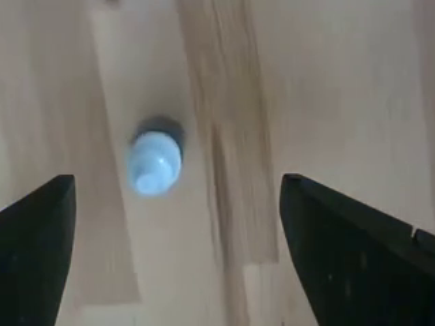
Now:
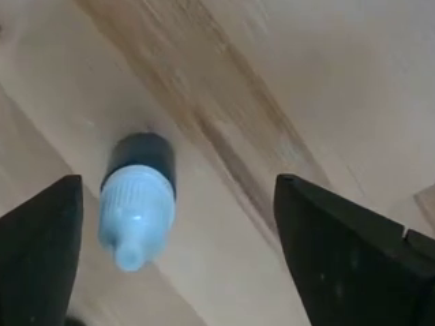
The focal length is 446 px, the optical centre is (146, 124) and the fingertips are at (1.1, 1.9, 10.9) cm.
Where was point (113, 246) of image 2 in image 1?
[138, 174]
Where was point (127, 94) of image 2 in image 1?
[175, 87]
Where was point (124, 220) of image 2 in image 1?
[151, 161]
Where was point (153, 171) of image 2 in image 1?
[175, 144]
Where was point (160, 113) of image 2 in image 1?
[190, 112]
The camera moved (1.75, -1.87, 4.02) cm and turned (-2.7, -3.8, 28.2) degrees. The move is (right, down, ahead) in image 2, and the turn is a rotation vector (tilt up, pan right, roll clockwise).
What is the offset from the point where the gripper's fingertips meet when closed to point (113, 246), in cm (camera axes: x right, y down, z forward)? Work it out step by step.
Match in image 1: (138, 174)
Lens distortion: small
Corrected for the turn = (138, 174) rotated by (2.7, 3.8, -28.2) degrees = (186, 144)
Shift in y = 144 - 246 = -102 px
Pixels from centre = 144 - 124 = 20 px
Depth = (focal length × move down - pixels from centre × move ahead) / shift = (446 × (-1.87) - 20 × 4.02) / (-102) = (-834.02 - 80.4) / (-102) = -914.42 / (-102) = 9.0 cm
Right of the camera = (x - centre x) × depth / focal length = (113 - 146) × 9.0 / 446 = -0.7 cm
Down from the camera = (y - centre y) × depth / focal length = (246 - 124) × 9.0 / 446 = 2.5 cm
Offset = (right, down, depth) - fingertips = (-0.7, 2.5, 9.0) - (1.1, 1.9, 10.9) = (-1.8, 0.6, -1.9) cm
Is that point where the fingertips would close? yes
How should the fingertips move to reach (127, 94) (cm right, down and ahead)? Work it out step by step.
Match in image 1: (175, 87)
Lens distortion: small
Corrected for the turn = (175, 87) rotated by (2.7, 3.8, -28.2) degrees = (178, 50)
Shift in x = 178 - 127 = 51 px
Pixels from centre = 178 - 146 = 32 px
Depth = (focal length × move right - pixels from centre × move ahead) / shift = (446 × 1.75 - 32 × 4.02) / 51 = (780.5 - 128.64) / 51 = 651.86 / 51 = 12.8 cm
Right of the camera = (x - centre x) × depth / focal length = (127 - 146) × 12.8 / 446 = -0.5 cm
Down from the camera = (y - centre y) × depth / focal length = (94 - 124) × 12.8 / 446 = -0.9 cm
Offset = (right, down, depth) - fingertips = (-0.5, -0.9, 12.8) - (1.1, 1.9, 10.9) = (-1.6, -2.8, 1.9) cm
Is that point where the fingertips would close? no
